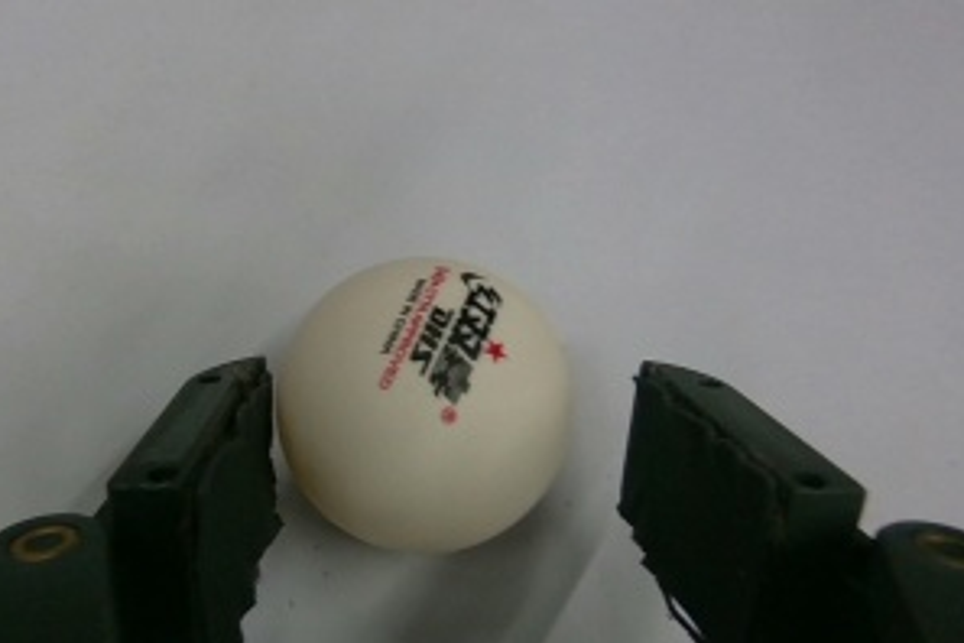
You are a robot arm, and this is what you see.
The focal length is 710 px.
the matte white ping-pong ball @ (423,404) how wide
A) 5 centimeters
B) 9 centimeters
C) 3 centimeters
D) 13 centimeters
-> C) 3 centimeters
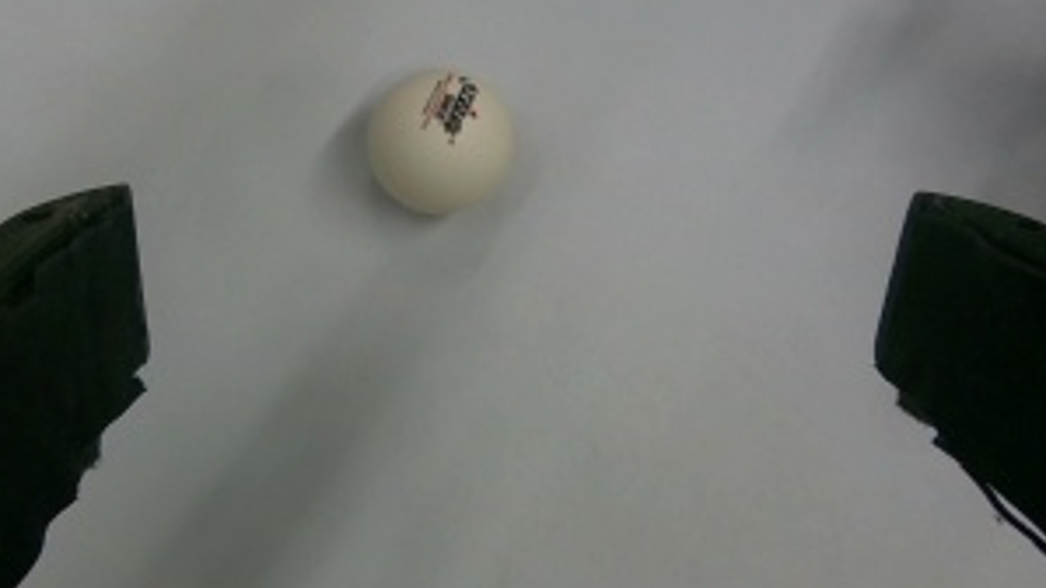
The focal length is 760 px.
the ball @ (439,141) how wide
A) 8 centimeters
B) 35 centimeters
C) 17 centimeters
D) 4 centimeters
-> D) 4 centimeters
